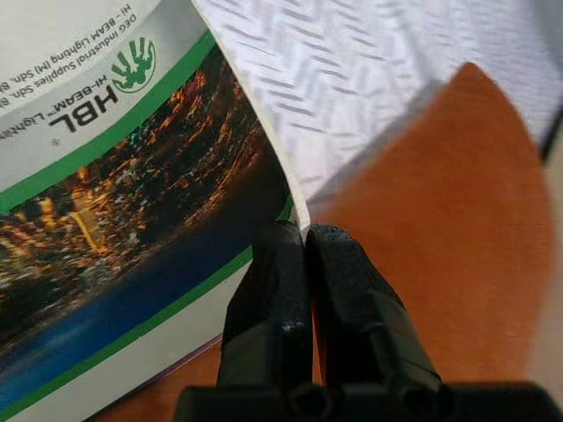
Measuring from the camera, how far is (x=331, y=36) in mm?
322

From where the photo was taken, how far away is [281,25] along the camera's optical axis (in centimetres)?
28.8

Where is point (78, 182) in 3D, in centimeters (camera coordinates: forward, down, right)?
(17.6, -1.3, -10.0)

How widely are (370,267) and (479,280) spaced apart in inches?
7.51

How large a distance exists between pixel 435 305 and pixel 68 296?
0.636 ft

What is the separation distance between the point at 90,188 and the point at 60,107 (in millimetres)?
43

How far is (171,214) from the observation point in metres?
0.186

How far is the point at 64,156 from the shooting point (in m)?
0.175

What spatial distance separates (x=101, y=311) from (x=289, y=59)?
8.99 inches

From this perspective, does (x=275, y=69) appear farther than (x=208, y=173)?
Yes

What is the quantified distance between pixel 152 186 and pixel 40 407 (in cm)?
11.1

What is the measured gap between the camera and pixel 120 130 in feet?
0.602

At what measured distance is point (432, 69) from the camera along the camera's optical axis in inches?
16.73

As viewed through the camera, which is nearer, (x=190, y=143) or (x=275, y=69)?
(x=190, y=143)

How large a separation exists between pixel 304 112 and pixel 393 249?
142mm

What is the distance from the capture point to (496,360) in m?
0.222

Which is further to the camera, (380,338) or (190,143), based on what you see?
(190,143)

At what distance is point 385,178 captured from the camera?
0.243 metres

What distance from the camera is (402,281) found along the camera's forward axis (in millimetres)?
199

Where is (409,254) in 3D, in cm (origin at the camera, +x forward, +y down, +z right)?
(20.9, 2.7, 7.6)

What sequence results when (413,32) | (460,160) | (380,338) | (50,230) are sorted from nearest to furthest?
(380,338) → (50,230) → (460,160) → (413,32)

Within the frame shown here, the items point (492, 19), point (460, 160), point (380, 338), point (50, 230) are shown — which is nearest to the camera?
point (380, 338)

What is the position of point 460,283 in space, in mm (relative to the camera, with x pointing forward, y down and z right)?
(218, 46, 111)
